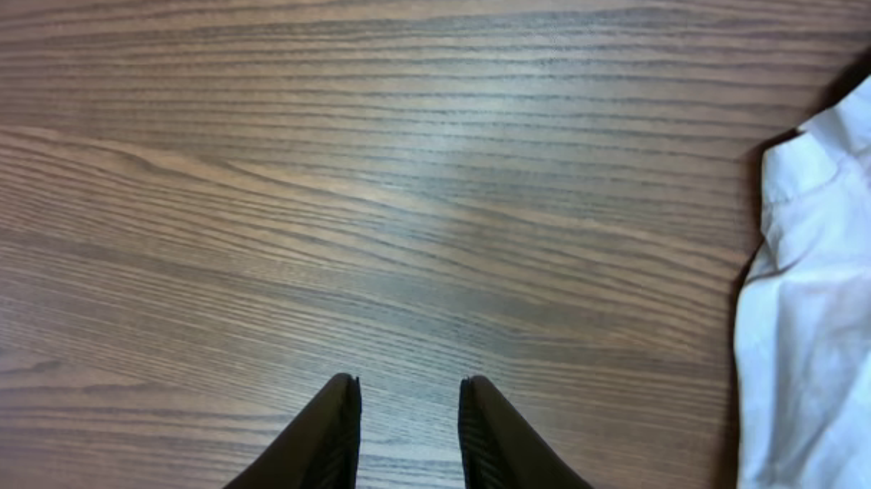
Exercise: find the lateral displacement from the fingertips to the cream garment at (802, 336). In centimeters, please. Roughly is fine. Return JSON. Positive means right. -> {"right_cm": 20}
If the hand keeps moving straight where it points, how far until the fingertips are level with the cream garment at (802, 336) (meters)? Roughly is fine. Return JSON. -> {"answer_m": 0.12}
